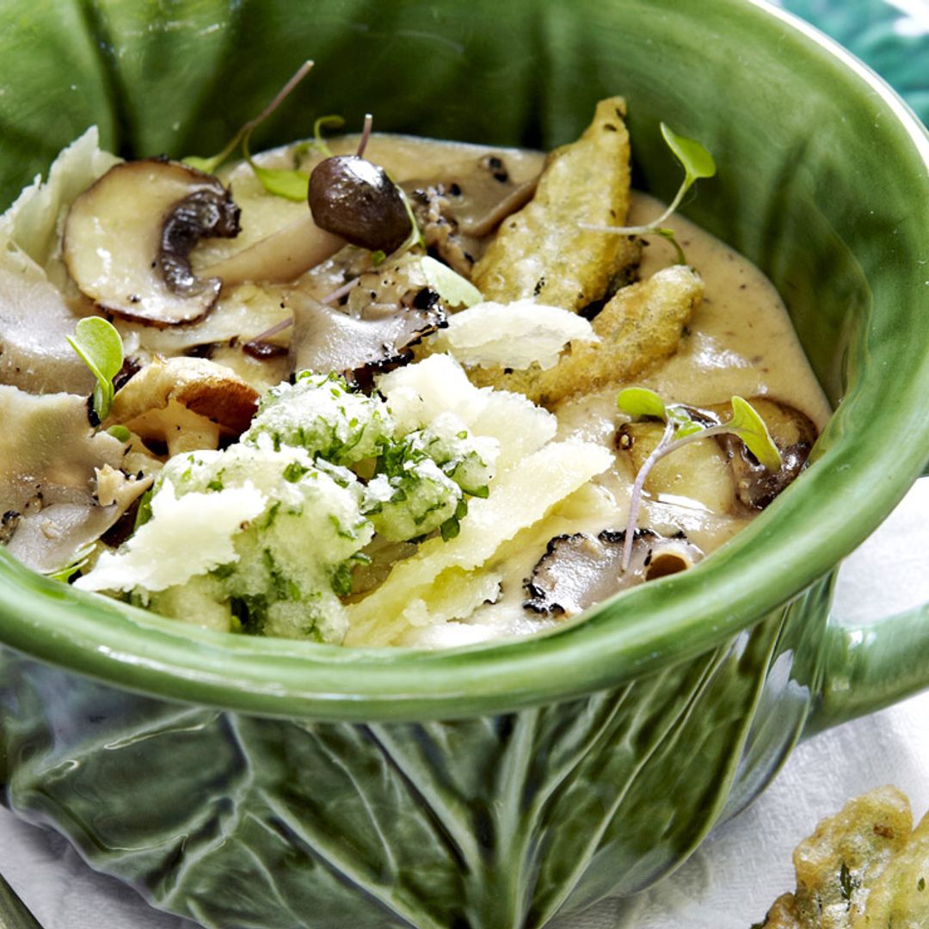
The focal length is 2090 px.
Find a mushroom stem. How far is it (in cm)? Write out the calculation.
Location: (278, 255)
Endpoints: (201, 276), (341, 236)
Apparent size = √((341 - 201)² + (276 - 236)²) = 146 px
True size ≈ 2.6 cm
Depth = focal length · true size / apparent size = 2090 · 2.6 / 146 = 37.2 cm
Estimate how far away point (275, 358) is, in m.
0.36
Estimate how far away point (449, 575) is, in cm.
31.4
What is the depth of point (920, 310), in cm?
32.1
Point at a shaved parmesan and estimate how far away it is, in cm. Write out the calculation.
Location: (476, 537)
Endpoints: (346, 641), (591, 444)
Apparent size = √((591 - 346)² + (641 - 444)²) = 314 px
True size ≈ 4.7 cm
Depth = focal length · true size / apparent size = 2090 · 4.7 / 314 = 31.3 cm
